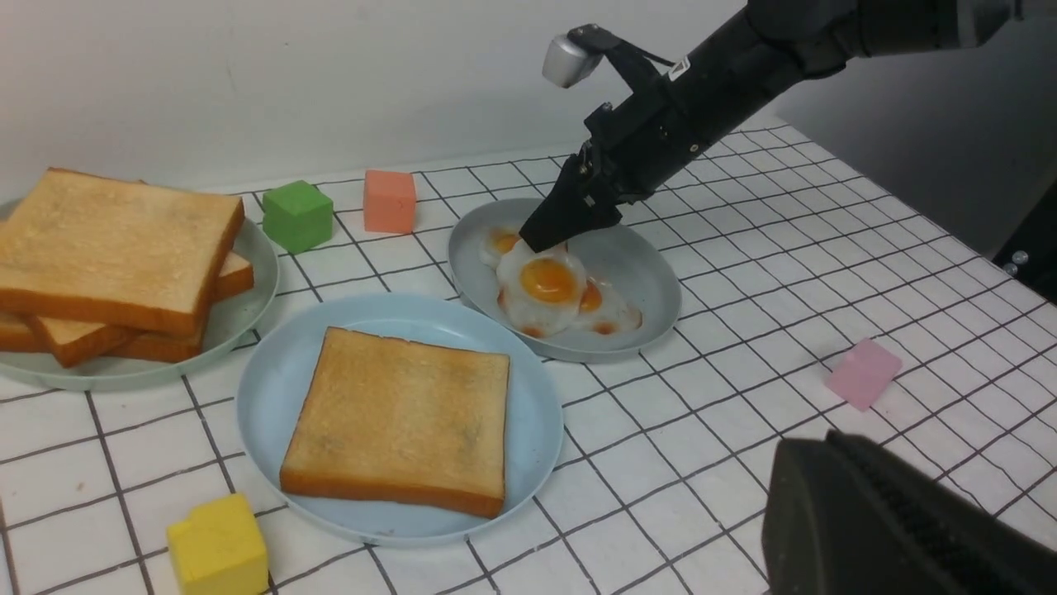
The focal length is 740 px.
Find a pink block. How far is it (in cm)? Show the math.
Position in the image: (865, 374)
Opposite edges: (844, 399), (883, 347)
Span in pixels = √((883 - 844)² + (399 - 347)²) = 65 px
Physical span ≈ 5.1 cm
Distance from the camera = focal length × physical span / span in pixels = 740 × 5.1 / 65 = 58.1 cm
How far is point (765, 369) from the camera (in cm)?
57.9
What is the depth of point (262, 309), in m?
0.469
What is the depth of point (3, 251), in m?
0.404
